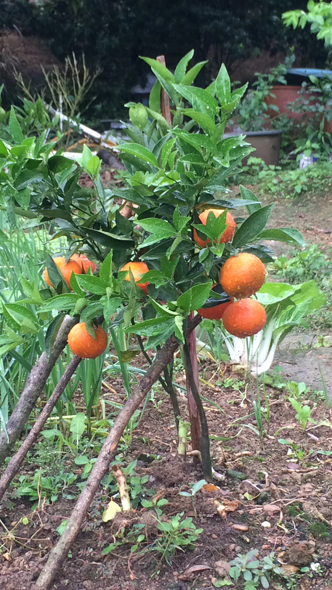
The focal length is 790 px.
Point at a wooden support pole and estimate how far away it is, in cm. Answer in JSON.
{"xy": [165, 97], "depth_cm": 120.8}
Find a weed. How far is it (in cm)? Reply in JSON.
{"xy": [164, 537], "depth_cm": 116.9}
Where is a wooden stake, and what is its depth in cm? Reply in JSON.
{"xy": [190, 395], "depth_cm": 124.1}
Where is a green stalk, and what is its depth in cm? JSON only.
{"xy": [202, 417], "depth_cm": 120.2}
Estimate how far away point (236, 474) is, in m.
1.321
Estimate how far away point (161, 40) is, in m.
5.104
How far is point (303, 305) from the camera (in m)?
1.720
